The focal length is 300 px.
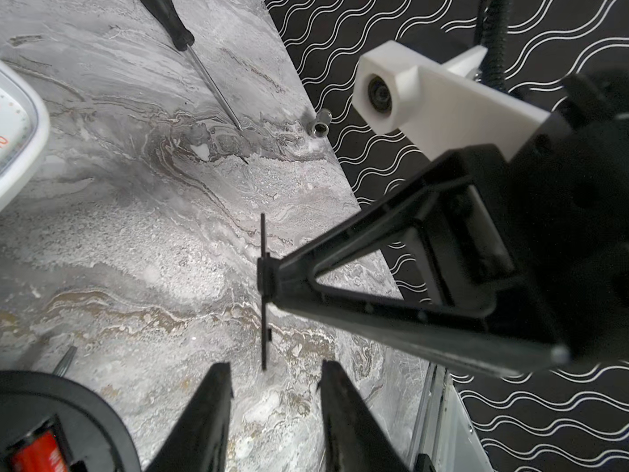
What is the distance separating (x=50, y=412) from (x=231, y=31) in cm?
43.5

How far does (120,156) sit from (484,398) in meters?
0.651

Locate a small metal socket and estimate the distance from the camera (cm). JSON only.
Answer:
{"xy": [322, 122], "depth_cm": 46.4}

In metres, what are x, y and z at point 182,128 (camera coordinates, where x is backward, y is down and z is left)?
(-0.265, -0.096, 0.126)

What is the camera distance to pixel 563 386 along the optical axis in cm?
51.9

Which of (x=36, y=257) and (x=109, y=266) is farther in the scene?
(x=109, y=266)

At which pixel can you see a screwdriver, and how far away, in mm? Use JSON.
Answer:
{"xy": [162, 2], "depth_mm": 270}

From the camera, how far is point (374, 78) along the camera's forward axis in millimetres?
150

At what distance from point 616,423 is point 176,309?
0.625 metres

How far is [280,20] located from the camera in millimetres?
571

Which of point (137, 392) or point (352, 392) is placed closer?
point (352, 392)

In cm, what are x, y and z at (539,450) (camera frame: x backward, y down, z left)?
(-55.9, 31.9, -35.4)

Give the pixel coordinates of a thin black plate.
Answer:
(263,328)

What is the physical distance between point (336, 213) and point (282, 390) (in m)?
0.255

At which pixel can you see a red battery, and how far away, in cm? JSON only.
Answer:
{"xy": [41, 463], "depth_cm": 10.2}

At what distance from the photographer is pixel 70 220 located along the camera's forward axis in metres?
0.170

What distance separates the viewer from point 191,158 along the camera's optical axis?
264mm

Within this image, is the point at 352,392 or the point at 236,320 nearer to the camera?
the point at 352,392

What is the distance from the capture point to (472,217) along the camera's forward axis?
0.353 ft

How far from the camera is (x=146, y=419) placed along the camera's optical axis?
0.177 m

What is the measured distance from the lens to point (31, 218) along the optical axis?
0.154 meters
